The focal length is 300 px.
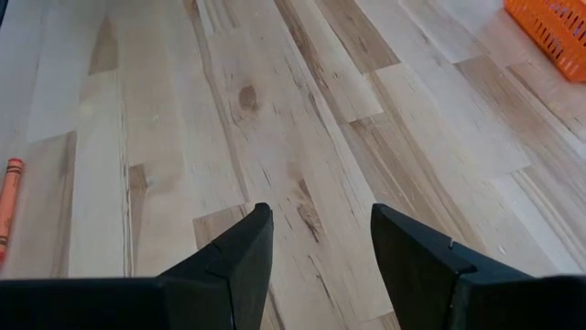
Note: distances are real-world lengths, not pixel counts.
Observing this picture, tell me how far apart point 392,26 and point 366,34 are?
0.103ft

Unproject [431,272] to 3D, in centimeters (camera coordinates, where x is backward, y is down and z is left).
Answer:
(-6.8, 2.5, -3.0)

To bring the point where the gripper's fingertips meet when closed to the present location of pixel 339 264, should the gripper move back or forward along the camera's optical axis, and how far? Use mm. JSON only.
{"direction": "forward", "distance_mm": 88}

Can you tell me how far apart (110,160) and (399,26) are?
0.312 metres

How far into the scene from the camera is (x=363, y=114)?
26.0 centimetres

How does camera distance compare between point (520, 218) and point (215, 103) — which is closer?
point (520, 218)

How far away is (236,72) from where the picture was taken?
29.2 centimetres

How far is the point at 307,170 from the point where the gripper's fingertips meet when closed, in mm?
126

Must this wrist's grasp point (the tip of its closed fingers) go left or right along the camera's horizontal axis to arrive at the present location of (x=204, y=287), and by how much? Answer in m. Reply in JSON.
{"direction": "left", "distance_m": 0.025}

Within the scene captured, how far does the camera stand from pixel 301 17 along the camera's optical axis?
13.11 inches

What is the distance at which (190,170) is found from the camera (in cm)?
23.9

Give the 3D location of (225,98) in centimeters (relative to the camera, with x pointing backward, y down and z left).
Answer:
(-27.6, -6.2, 6.9)

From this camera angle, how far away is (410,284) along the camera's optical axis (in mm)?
77

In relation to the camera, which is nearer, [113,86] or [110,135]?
[110,135]

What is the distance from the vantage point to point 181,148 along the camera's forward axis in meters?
0.250

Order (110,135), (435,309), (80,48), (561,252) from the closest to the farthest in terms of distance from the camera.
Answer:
(435,309), (561,252), (110,135), (80,48)

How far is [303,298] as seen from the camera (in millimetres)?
188

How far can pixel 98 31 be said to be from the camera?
0.336 m

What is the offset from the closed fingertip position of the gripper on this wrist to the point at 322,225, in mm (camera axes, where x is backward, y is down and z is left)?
(-102, 25, -6)

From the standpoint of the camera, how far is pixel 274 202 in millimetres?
222

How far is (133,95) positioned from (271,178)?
16.6 cm

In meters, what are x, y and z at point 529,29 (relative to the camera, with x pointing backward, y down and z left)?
(-0.298, -0.137, -0.233)

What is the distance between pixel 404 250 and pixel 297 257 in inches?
5.15

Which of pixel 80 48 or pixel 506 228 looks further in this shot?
pixel 80 48

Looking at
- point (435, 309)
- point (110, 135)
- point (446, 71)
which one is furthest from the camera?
point (446, 71)

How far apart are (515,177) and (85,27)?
46.2 cm

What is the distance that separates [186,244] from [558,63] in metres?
0.360
